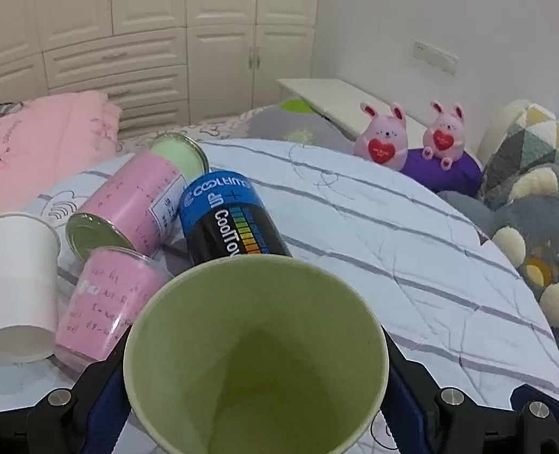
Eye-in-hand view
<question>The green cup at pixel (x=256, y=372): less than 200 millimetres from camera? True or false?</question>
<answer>true</answer>
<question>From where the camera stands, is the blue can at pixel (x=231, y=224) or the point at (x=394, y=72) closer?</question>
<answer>the blue can at pixel (x=231, y=224)</answer>
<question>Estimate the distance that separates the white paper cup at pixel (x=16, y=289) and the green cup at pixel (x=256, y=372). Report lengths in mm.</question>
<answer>151 millimetres</answer>
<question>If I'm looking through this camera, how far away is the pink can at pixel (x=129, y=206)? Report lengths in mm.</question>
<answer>210 millimetres</answer>
